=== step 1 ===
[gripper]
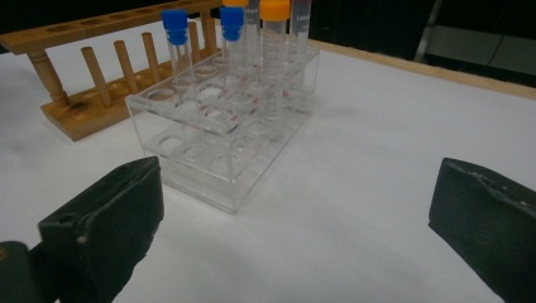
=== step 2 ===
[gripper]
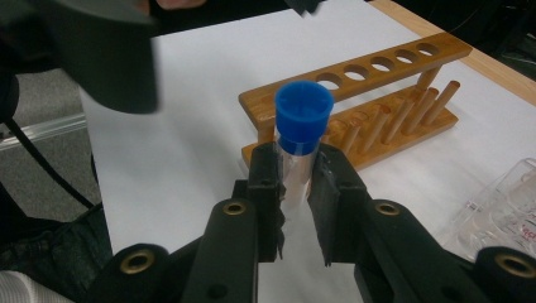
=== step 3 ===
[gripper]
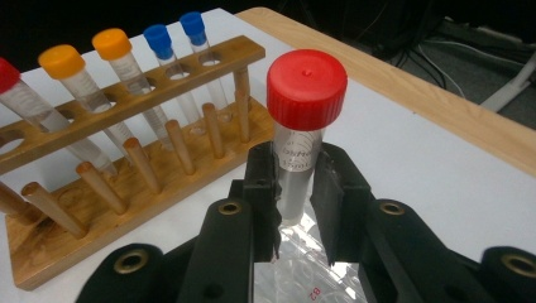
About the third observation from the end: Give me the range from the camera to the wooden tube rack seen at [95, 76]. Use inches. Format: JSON {"value_in": 10.2}
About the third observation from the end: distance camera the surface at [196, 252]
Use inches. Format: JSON {"value_in": 6.8}
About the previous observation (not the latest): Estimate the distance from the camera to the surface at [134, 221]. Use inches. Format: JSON {"value_in": 9.2}
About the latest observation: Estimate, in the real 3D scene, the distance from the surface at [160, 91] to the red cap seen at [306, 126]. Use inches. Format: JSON {"value_in": 6.6}
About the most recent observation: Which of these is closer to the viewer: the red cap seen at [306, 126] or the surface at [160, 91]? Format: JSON {"value": "red cap seen at [306, 126]"}
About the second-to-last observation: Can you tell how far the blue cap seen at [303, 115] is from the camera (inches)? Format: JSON {"value_in": 2.9}
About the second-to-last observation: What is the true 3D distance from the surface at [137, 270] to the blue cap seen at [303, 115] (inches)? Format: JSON {"value_in": 2.1}
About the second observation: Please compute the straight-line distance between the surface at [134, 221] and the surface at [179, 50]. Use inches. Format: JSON {"value_in": 10.5}
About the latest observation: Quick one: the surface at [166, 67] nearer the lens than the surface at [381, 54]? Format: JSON {"value": true}
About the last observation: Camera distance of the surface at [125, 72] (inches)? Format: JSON {"value_in": 7.4}
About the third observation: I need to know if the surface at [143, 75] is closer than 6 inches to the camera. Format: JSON {"value": false}
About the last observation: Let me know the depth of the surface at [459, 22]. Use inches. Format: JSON {"value_in": 67.3}
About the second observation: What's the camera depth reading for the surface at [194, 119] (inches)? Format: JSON {"value_in": 12.4}
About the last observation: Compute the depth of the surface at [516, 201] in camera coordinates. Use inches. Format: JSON {"value_in": 9.0}
